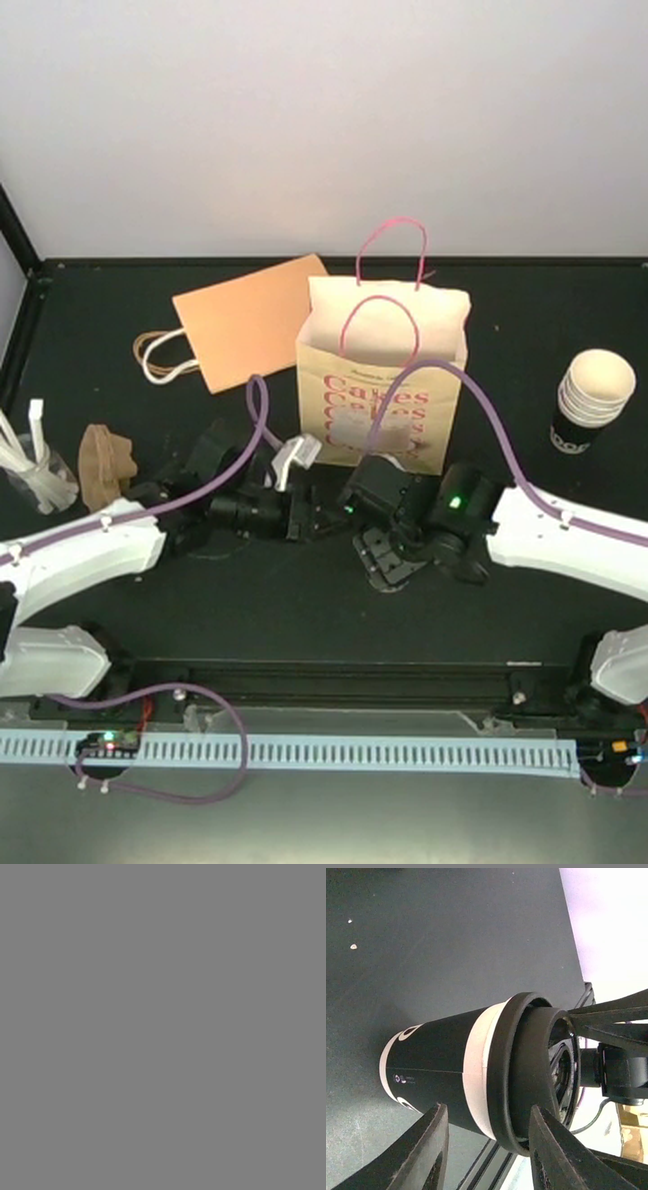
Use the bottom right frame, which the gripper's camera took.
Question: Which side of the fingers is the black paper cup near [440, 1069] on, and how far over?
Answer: 3 centimeters left, approximately.

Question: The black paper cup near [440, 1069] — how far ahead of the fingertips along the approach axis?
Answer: About 5 centimeters, forward only.

